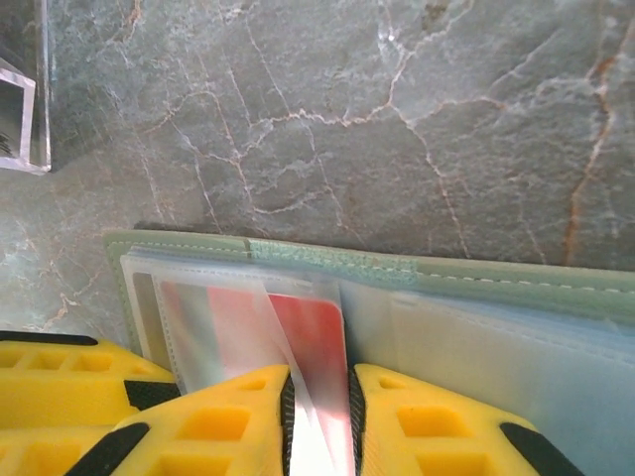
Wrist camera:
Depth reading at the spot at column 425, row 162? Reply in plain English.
Maybe 72 mm.

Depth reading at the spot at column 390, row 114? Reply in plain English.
Maybe 72 mm.

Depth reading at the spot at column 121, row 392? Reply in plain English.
Maybe 111 mm.

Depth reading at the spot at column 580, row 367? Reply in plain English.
Maybe 67 mm.

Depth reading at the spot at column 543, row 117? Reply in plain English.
Maybe 60 mm.

